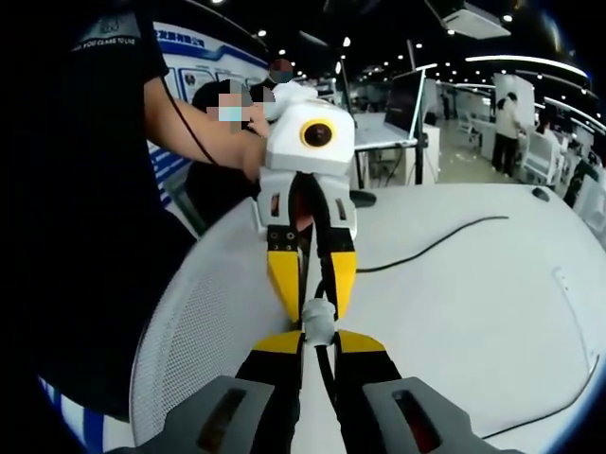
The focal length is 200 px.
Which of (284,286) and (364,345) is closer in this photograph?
(364,345)

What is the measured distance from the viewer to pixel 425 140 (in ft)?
1.92

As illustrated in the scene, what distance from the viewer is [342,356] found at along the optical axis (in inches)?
3.12

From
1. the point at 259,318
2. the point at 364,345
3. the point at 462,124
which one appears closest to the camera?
the point at 364,345

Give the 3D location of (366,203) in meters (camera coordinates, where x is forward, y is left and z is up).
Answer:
(0.514, -0.147, 0.082)

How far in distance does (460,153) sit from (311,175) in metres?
4.11

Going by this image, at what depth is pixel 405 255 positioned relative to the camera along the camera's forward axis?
14.14 inches

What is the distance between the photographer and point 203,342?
0.19m

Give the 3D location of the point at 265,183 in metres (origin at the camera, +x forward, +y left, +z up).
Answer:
(0.167, 0.040, 0.045)

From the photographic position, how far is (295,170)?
175mm

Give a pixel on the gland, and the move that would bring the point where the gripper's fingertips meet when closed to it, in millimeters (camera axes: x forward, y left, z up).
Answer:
(319, 322), offset (-13, -1, 9)

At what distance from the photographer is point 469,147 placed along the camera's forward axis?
298.8 centimetres

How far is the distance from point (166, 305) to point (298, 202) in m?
0.19

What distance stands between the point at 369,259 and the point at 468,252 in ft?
0.72

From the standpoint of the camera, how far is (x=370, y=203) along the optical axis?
51.2cm

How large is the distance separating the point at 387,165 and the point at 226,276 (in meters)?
2.49

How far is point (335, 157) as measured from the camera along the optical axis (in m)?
0.16

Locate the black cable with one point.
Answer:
(325, 367)

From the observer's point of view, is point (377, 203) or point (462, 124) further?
point (462, 124)
